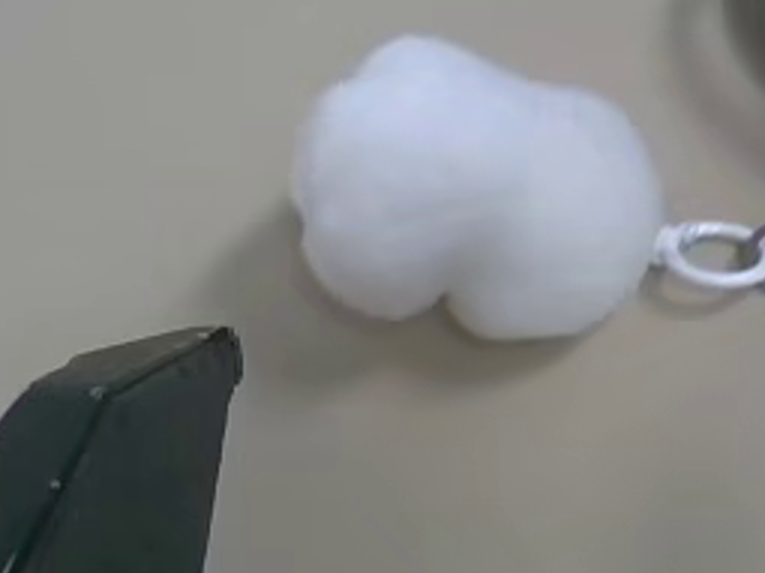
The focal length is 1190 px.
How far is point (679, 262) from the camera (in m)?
0.208
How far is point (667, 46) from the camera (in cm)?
25.4
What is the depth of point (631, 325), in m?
0.207
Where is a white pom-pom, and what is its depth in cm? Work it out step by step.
Location: (469, 184)
Opposite edges: (301, 142), (648, 258)
Size in the image = sqrt((648 - 301)**2 + (258 - 142)**2) = 366 px
Real size ~ 5.9 cm
Distance = focal length * real size / size in the image = 1190 * 5.9 / 366 = 19.2 cm
